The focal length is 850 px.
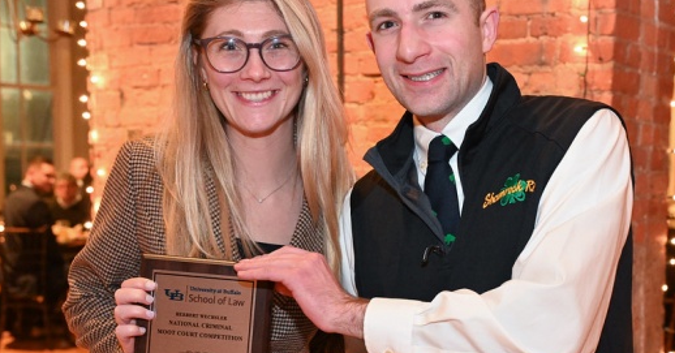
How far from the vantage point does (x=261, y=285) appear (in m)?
1.71

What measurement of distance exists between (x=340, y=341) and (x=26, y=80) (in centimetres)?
1129

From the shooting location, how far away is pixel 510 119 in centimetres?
171

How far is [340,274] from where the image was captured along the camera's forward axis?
199 cm

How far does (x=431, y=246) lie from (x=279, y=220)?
543 millimetres

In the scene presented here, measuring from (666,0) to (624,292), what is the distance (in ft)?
7.82

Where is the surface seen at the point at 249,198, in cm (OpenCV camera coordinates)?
(-22, 6, 213)

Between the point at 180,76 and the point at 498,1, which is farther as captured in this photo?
the point at 498,1

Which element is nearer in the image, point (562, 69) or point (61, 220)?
point (562, 69)

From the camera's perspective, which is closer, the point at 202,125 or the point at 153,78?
the point at 202,125

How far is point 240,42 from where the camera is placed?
1959 millimetres

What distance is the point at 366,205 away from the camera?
6.28 feet

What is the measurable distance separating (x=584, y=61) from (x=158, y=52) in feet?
7.15

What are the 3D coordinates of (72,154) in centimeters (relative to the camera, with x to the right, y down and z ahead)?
(-408, -34, 1309)

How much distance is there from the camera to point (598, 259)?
149cm

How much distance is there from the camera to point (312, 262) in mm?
1626

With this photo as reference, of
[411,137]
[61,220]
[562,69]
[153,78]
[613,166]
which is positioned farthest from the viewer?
[61,220]

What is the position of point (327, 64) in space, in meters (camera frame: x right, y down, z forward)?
(-0.02, -0.28, 2.09)

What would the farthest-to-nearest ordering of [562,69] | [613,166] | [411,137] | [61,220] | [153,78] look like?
[61,220] > [153,78] > [562,69] > [411,137] > [613,166]

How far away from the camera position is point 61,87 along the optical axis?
12.8 meters

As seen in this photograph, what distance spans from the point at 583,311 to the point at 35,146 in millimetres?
12010

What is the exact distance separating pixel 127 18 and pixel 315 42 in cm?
277

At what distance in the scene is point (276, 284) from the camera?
1.74 metres
